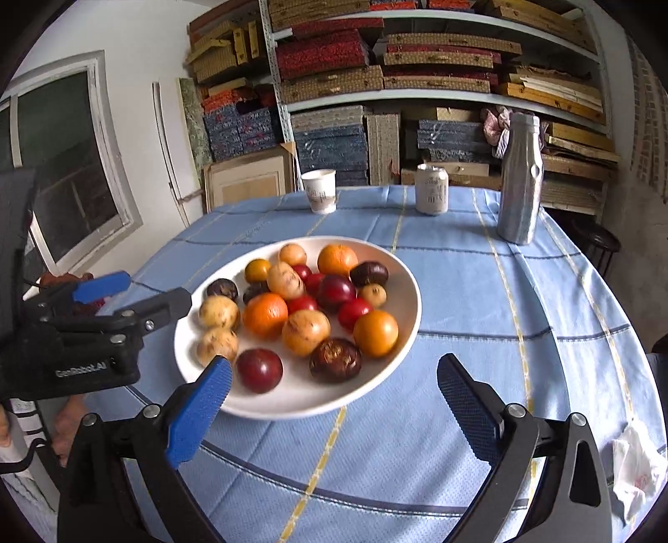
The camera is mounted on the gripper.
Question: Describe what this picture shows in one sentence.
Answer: A white plate of assorted round fruits sits on a table with a blue cloth, along with a cup, a can and a silver bottle, with black gripper parts in front and shelves full of stacked items behind.

Question: closer one? the drink can located at (x=432, y=189) / the white plate located at (x=382, y=367)
Tell me briefly.
Answer: The white plate.

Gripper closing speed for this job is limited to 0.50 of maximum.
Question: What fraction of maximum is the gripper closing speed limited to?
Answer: It is limited to 0.50 of maximum.

Question: Report the depth value at the silver bottle located at (x=520, y=180). Use cm. Tell me briefly.
Answer: I'd say 29.1 cm.

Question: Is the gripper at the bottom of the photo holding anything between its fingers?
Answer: No, its fingers are open and nothing is held between them.

